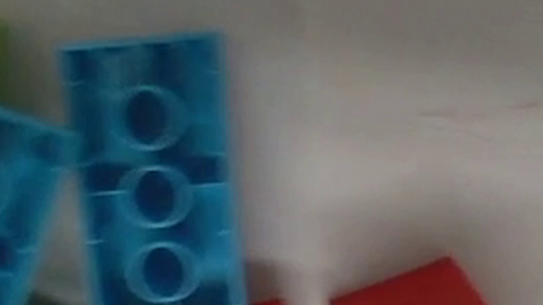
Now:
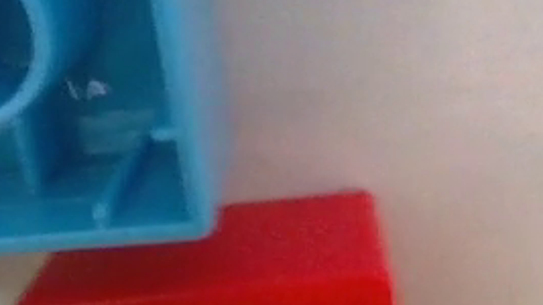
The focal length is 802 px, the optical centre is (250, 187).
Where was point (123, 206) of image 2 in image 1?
moved
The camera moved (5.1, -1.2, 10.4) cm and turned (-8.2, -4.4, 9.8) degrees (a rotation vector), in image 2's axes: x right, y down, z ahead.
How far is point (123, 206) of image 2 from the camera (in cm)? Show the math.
Match in image 1: it moved, so can't triangulate
Estimated depth: about 5.9 cm
